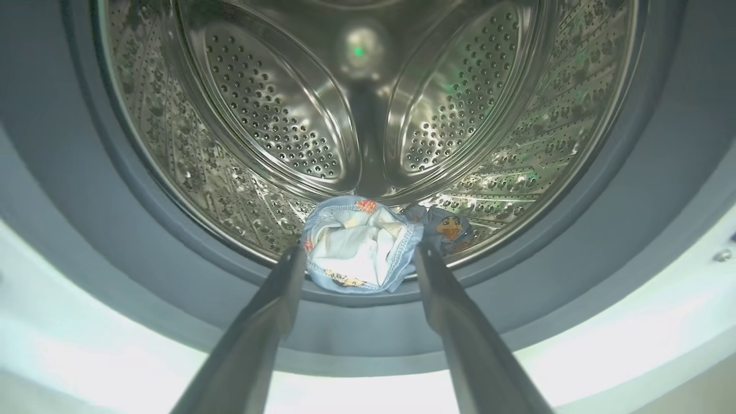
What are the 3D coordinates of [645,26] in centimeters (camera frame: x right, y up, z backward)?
(14.6, 9.5, -14.3)

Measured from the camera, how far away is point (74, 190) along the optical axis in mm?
120

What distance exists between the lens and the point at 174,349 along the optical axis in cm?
17.3

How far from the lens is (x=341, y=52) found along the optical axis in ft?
1.310

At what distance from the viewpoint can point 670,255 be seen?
0.142 m

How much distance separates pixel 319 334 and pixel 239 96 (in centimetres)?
38.7

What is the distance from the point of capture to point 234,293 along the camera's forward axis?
194 mm

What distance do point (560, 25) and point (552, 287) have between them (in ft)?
1.231

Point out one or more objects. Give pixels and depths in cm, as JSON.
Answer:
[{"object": "washing machine", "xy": [258, 115], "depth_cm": 45.5}]

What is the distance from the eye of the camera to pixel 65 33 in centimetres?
11.3

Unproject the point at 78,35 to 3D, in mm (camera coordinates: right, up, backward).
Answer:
(-131, 78, -122)

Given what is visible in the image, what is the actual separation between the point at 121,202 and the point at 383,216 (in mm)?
200

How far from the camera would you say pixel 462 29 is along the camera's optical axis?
0.398m

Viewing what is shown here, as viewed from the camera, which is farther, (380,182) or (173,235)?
(380,182)

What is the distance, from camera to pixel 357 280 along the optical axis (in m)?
0.242

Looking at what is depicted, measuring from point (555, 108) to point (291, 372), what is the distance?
1.456 feet

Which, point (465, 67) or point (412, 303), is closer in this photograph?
point (412, 303)

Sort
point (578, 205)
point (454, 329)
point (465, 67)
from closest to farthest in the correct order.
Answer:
point (454, 329)
point (578, 205)
point (465, 67)
